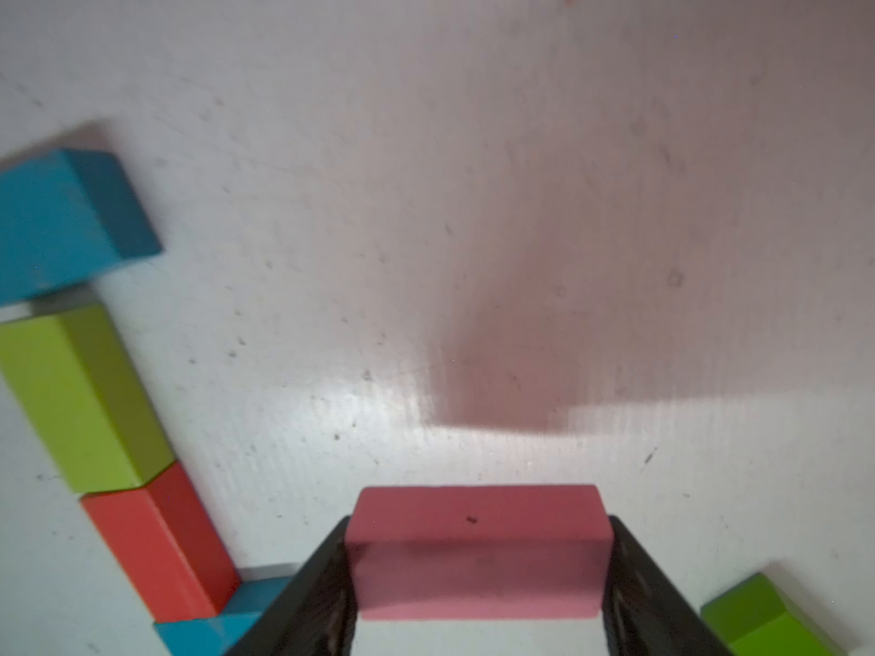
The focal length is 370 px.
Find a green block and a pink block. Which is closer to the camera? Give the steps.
Green block: at (61, 356), depth ≈ 11.6 cm
Pink block: at (451, 552), depth ≈ 8.4 cm
Compare the depths: 8.4 < 11.6
Closer: pink block
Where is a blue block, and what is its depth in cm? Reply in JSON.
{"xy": [64, 225], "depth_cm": 10.1}
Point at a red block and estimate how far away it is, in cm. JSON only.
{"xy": [151, 522], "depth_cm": 13.6}
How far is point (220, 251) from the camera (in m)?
0.114
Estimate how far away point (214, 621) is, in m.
0.151
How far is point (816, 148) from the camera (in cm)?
9.8
